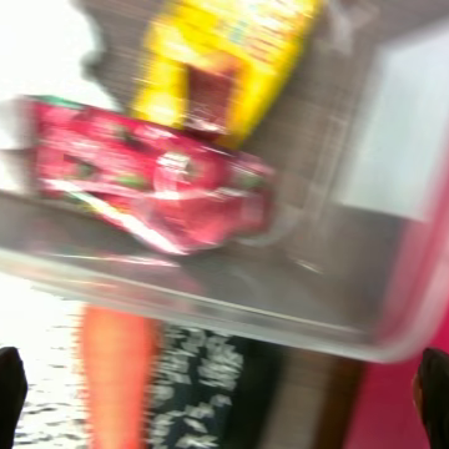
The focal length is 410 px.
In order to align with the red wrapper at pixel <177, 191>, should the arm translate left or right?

Left.

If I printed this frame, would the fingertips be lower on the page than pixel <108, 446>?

No.

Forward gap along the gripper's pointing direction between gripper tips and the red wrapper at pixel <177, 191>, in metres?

Approximately 0.097 metres.

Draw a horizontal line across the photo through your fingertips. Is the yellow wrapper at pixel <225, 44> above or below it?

Above.

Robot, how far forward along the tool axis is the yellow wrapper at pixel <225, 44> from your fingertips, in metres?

Approximately 0.121 metres.

